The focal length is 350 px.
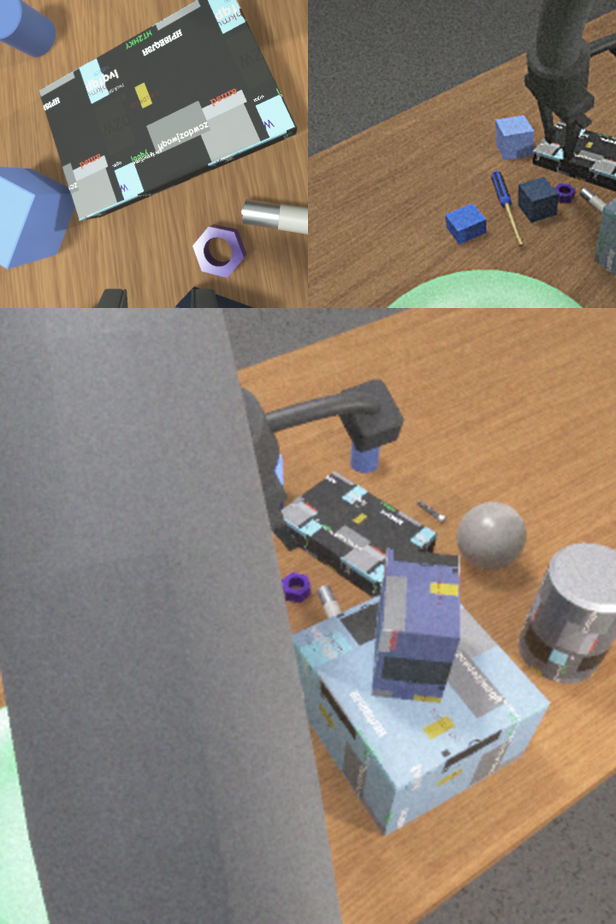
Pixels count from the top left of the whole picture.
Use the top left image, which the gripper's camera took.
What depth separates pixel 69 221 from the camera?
248mm

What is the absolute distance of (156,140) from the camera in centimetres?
19.9

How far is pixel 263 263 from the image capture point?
0.646 ft

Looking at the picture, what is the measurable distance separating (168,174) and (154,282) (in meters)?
0.075

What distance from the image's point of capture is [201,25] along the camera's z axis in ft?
0.639

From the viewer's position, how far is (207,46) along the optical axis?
0.192 meters

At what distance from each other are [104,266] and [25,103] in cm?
13.7

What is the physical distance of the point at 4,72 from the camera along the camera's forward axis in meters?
0.282

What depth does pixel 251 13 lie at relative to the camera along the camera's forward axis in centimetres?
21.2

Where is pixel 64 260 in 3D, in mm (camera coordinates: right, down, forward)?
(-63, 75, 247)

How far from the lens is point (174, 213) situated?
22.0 cm

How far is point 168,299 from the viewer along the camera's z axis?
21.6 cm

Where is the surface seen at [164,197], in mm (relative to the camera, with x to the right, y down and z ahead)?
(7, 28, 223)

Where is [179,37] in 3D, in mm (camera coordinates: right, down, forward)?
(15, -67, 199)
